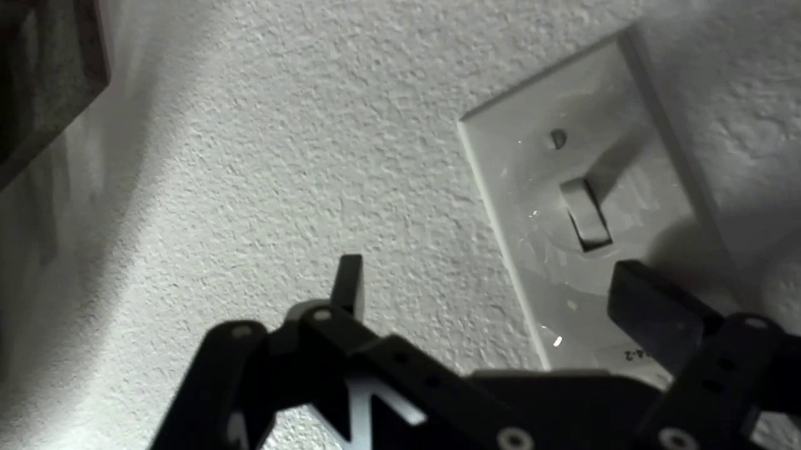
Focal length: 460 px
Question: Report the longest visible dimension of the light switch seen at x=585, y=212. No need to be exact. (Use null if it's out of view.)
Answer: I'd guess 3 cm.

